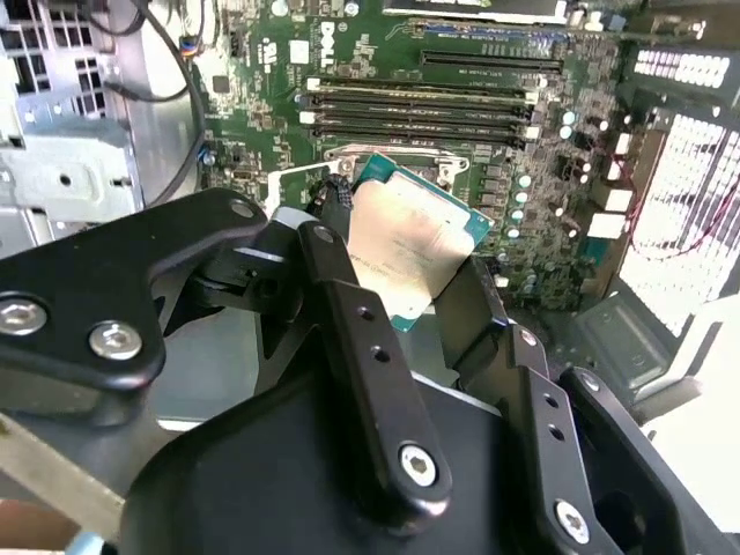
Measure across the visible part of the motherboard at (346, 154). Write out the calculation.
Physical span: about 27.7 cm
Endpoints: (207, 154), (598, 154)
Apparent span = 598 - 207 = 391 px
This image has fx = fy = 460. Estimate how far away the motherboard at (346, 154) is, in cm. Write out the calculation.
Depth = focal length * physical span / apparent span = 460 * 27.7 / 391 = 32.6 cm
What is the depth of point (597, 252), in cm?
34.8
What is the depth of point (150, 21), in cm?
27.4
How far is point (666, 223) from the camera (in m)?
0.274
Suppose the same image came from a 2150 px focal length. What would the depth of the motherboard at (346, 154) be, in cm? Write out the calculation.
Depth = focal length * physical span / apparent span = 2150 * 27.7 / 391 = 152.3 cm
